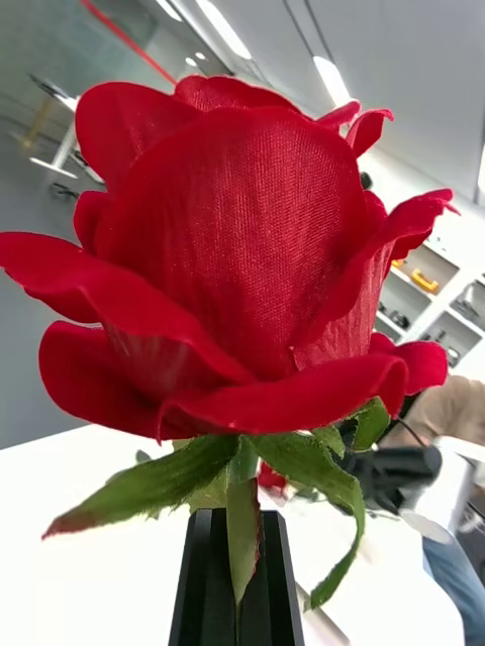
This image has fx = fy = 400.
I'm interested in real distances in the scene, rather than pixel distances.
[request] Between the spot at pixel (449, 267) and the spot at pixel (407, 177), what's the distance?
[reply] 1.369 m
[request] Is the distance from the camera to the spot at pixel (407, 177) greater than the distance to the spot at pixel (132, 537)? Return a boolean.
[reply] True
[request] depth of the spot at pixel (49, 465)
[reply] 0.548 m
